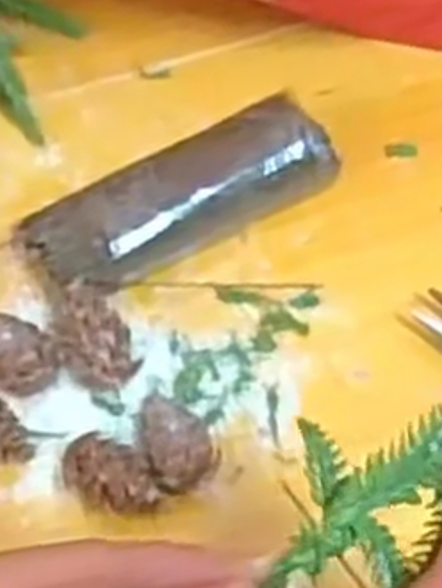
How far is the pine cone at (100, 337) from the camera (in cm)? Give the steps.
Edges: (71, 283), (114, 389)
Physical size: about 3.8 cm
Size in pixels = sqrt((114 - 71)^2 + (389 - 283)^2) = 114 px
Focal length: about 1210 px
Distance from the camera = focal length * physical size / size in pixels = 1210 * 3.8 / 114 = 40.3 cm
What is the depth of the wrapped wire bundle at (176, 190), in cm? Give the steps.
Edges: (41, 266), (323, 129)
Physical size: about 11.2 cm
Size in pixels = sqrt((323 - 41)^2 + (266 - 129)^2) = 314 px
Distance from the camera = focal length * physical size / size in pixels = 1210 * 11.2 / 314 = 43.2 cm
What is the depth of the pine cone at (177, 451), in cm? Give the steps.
Edges: (150, 395), (197, 488)
Physical size: about 3.4 cm
Size in pixels = sqrt((197 - 150)^2 + (488 - 395)^2) = 104 px
Distance from the camera = focal length * physical size / size in pixels = 1210 * 3.4 / 104 = 39.6 cm
